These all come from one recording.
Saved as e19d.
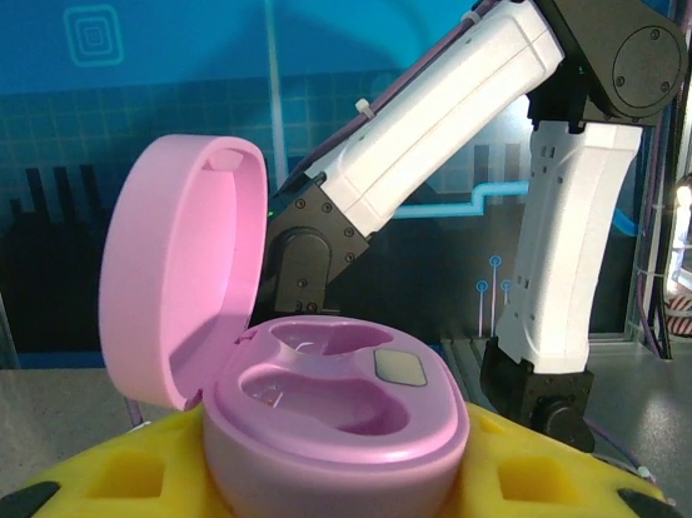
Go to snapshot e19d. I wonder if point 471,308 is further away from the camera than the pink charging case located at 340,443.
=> yes
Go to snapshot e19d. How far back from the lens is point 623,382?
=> 25.3 in
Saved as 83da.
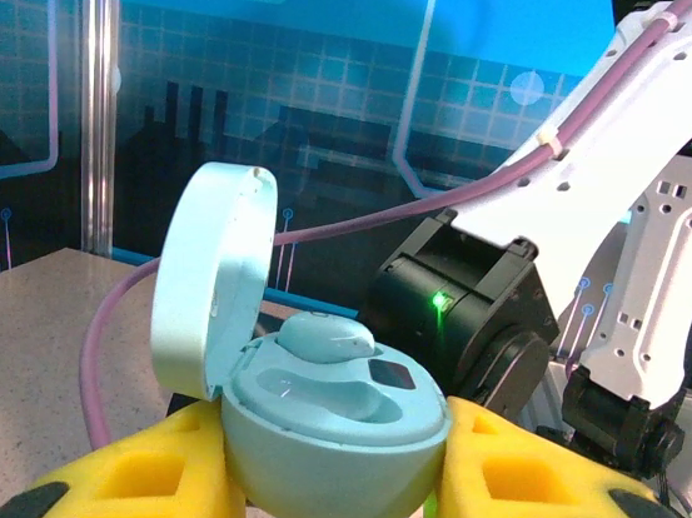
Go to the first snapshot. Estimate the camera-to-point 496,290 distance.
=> 29.3 in
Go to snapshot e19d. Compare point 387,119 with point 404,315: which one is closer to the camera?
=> point 387,119
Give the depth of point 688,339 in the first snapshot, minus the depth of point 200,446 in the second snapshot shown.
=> 25.3 in
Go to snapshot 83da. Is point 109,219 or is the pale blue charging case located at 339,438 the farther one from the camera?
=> point 109,219
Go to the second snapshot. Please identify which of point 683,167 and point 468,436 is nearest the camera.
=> point 468,436
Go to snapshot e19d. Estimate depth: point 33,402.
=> 25.3 in
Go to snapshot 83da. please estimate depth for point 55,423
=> 17.4 in
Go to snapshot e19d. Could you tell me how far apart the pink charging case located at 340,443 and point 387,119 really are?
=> 11.0 in
